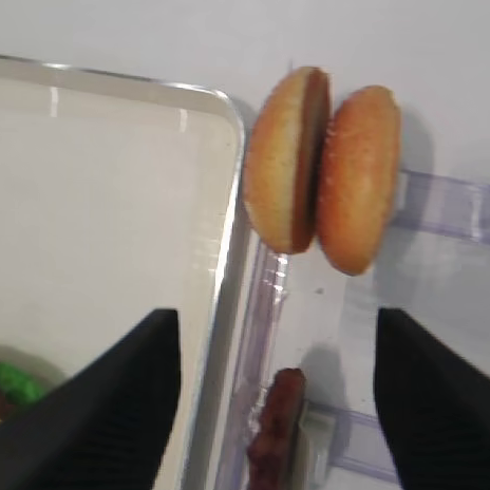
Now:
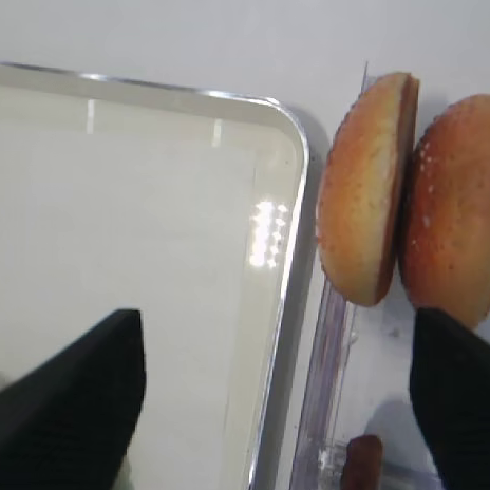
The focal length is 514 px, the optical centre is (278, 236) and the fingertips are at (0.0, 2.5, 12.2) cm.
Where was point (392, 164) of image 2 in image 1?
[298, 132]
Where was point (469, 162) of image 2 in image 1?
[358, 133]
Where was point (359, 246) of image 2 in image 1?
[274, 197]
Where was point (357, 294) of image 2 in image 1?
[276, 239]
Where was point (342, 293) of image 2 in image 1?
[265, 240]
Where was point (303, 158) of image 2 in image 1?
[240, 139]
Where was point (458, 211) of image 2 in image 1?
[350, 171]
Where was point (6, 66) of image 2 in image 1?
out of view
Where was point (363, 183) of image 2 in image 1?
[276, 147]
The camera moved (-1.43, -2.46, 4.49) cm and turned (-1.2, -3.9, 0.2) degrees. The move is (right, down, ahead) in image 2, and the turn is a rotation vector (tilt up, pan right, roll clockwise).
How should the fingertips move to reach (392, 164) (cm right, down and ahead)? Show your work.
Same point in image 1: (298, 132)
Lens distortion: small
With the camera's turn undone = (298, 132) rotated by (1.2, 3.9, -0.2) degrees = (333, 120)
Shift in x = 333 − 392 = -59 px
Pixels from centre = 333 − 278 = 55 px
Depth = (focal length × move right − pixels from centre × move ahead) ÷ shift = (514 × (-1.43) − 55 × 4.49) ÷ (-59) = (-735.02 − 246.95) ÷ (-59) = -981.97 ÷ (-59) = 16.6 cm
Right of the camera = (x − centre x) × depth ÷ focal length = (392 − 278) × 16.6 ÷ 514 = 3.7 cm
Down from the camera = (y − centre y) × depth ÷ focal length = (164 − 236) × 16.6 ÷ 514 = -2.3 cm
Offset = (right, down, depth) − fingertips = (3.7, -2.3, 16.6) − (0.0, 2.5, 12.2) = (3.7, -4.8, 4.4) cm
Would closing now pinch that exact spot? no
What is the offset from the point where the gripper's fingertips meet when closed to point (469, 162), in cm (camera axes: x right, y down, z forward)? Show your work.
Same point in image 1: (358, 133)
Lens distortion: small
With the camera's turn undone = (358, 133) rotated by (1.2, 3.9, -0.2) degrees = (394, 120)
Shift in x = 394 − 469 = -75 px
Pixels from centre = 394 − 278 = 116 px
Depth = (focal length × move right − pixels from centre × move ahead) ÷ shift = (514 × (-1.43) − 116 × 4.49) ÷ (-75) = (-735.02 − 520.84) ÷ (-75) = -1255.86 ÷ (-75) = 16.7 cm
Right of the camera = (x − centre x) × depth ÷ focal length = (469 − 278) × 16.7 ÷ 514 = 6.2 cm
Down from the camera = (y − centre y) × depth ÷ focal length = (162 − 236) × 16.7 ÷ 514 = -2.4 cm
Offset = (right, down, depth) − fingertips = (6.2, -2.4, 16.7) − (0.0, 2.5, 12.2) = (6.2, -4.9, 4.5) cm
Would closing now pinch that exact spot? no
